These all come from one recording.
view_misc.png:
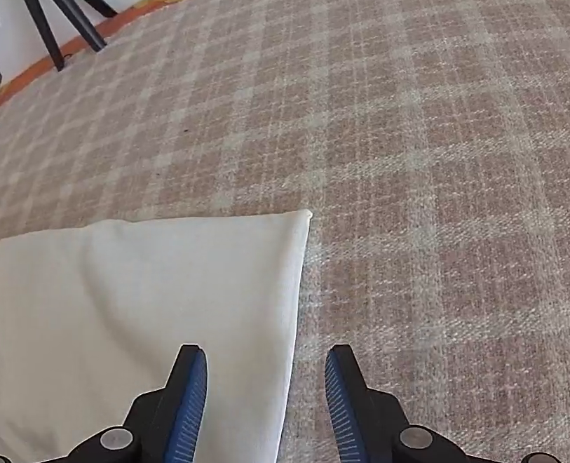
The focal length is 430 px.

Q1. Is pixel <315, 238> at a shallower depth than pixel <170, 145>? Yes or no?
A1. Yes

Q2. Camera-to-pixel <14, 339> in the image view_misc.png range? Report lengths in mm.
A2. 212 millimetres

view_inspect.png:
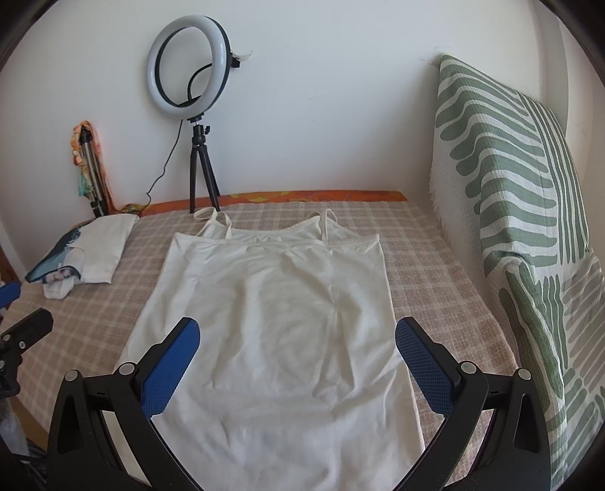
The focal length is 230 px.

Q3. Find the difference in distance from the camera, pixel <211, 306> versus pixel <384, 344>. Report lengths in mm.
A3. 51 millimetres

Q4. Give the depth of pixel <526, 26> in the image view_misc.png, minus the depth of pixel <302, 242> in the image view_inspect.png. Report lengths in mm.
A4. -182 millimetres

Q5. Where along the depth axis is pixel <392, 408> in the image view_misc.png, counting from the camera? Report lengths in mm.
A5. 88 millimetres

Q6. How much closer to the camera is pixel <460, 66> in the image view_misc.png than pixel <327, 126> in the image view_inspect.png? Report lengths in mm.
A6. 287 millimetres

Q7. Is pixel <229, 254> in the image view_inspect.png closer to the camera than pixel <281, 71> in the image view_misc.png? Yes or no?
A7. No

